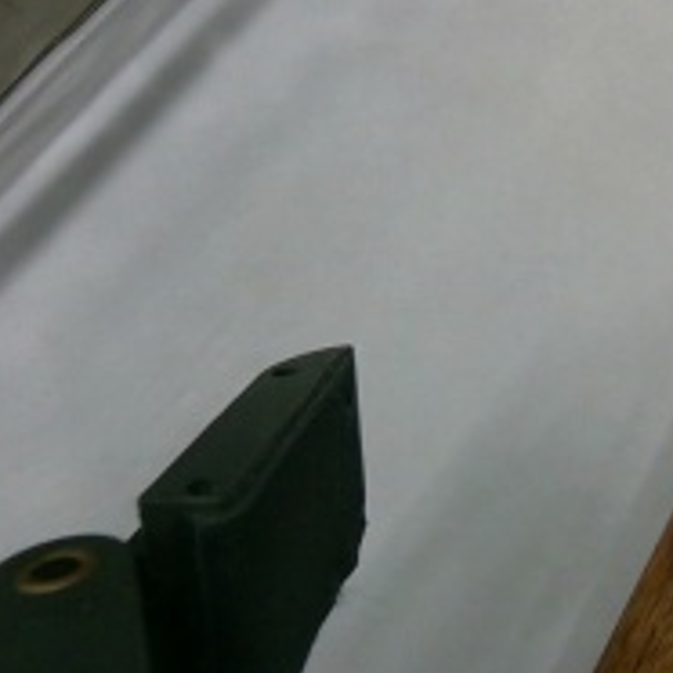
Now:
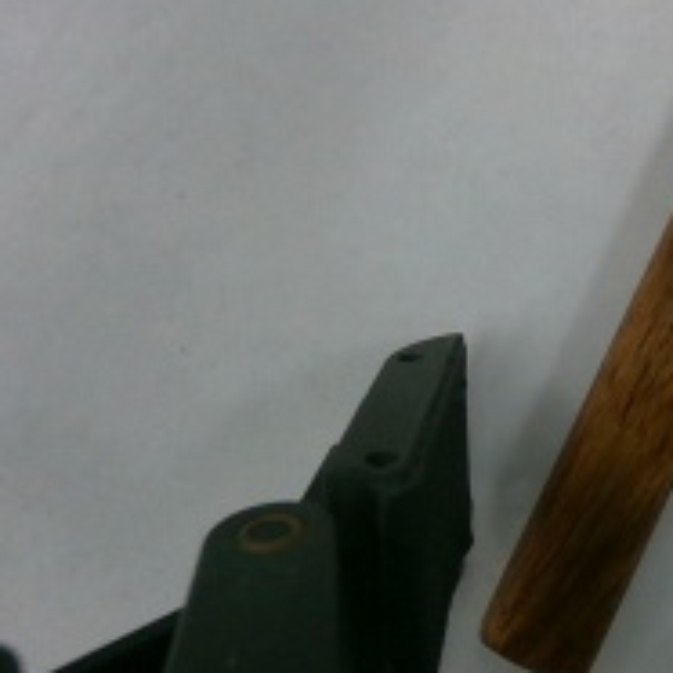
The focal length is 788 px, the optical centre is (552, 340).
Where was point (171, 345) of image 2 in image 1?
hidden
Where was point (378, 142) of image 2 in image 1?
[449, 435]
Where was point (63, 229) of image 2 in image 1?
hidden
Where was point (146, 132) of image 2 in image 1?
hidden
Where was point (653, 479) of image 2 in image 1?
out of view
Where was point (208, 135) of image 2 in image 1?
hidden
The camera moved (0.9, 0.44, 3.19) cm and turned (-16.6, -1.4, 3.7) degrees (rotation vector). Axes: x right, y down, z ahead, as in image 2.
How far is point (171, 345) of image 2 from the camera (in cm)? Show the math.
Same point in image 1: hidden, so can't triangulate
Depth by eye ≈ 11.1 cm
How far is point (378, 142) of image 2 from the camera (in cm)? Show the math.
Same point in image 1: (449, 435)
Lens distortion: small
Corrected for the turn = (449, 435) rotated by (16.6, 1.4, -3.7) degrees = (467, 211)
Disparity in x = 467 - 378 = 89 px
Pixels from centre = 467 - 552 = -85 px
Depth = (focal length × move right - pixels from centre × move ahead) / disparity = (788 × 0.9 - (-85) × 3.19) / 89 = (709.2 - (-271.15)) / 89 = 980.35 / 89 = 11.0 cm
